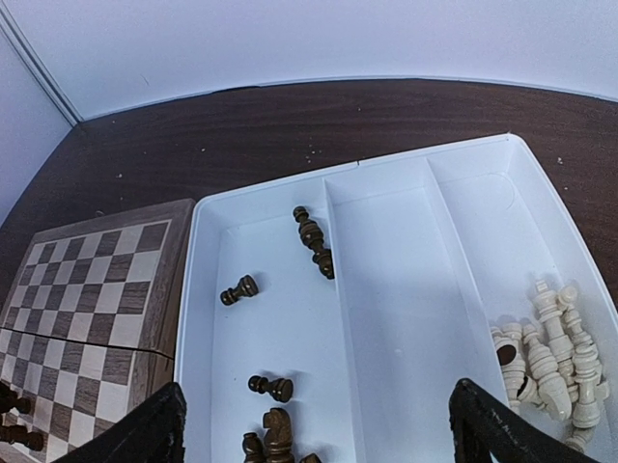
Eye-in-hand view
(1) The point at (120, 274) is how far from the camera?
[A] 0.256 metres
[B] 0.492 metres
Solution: [A] 0.256 metres
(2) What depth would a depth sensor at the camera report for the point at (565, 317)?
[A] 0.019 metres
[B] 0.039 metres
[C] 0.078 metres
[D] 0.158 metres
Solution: [D] 0.158 metres
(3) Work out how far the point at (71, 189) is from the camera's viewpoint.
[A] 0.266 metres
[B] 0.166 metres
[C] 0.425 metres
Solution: [C] 0.425 metres
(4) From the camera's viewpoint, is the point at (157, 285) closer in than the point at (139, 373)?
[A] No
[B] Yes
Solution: [A] No
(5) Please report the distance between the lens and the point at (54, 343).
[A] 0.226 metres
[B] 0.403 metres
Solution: [A] 0.226 metres
